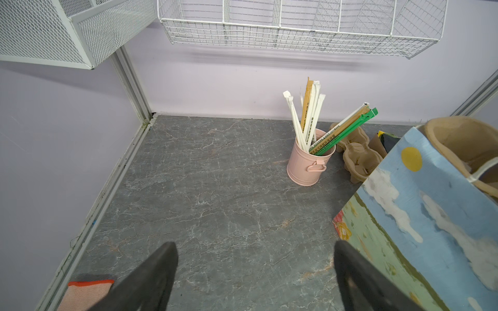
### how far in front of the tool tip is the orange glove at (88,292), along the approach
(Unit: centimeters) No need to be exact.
11 cm

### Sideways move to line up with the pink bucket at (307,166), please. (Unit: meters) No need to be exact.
Right 0.14 m

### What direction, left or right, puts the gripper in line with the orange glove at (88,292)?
Left

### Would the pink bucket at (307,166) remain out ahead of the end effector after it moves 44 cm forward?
Nope

